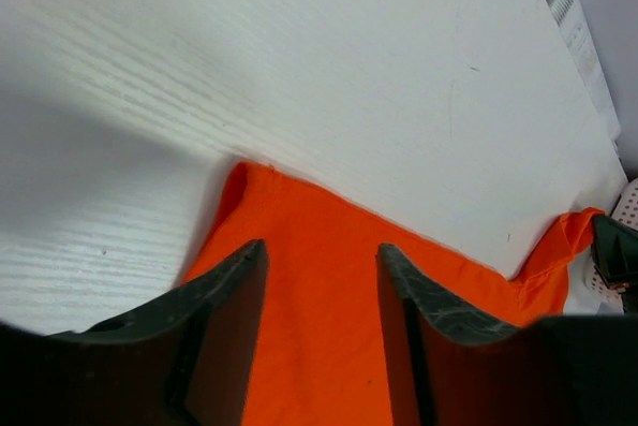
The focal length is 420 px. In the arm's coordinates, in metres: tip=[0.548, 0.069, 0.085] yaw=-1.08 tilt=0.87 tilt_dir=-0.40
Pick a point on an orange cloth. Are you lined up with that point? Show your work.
Orange cloth: at (317, 404)
Going straight down, the gripper lands at: (240, 209)
Error right in the image: about 0.051 m
Error up in the image: about -0.161 m
Image right, in the arm's axes = (cos(yaw), sin(yaw)) = (cos(-1.08), sin(-1.08)) = (0.471, -0.882)
Image up, in the arm's axes = (-sin(yaw), cos(yaw)) = (0.882, 0.471)
Move = error right * image right + error up * image up = 0.051 * (0.471, -0.882) + (-0.161) * (0.882, 0.471) = (-0.118, -0.121) m
Goal = tip + move = (0.548, 0.069) + (-0.118, -0.121) = (0.430, -0.052) m
Distance to move = sqrt((-0.118)^2 + (-0.121)^2) = 0.169 m
Lined up (within 0.02 m)? 0.169 >= 0.02, so no
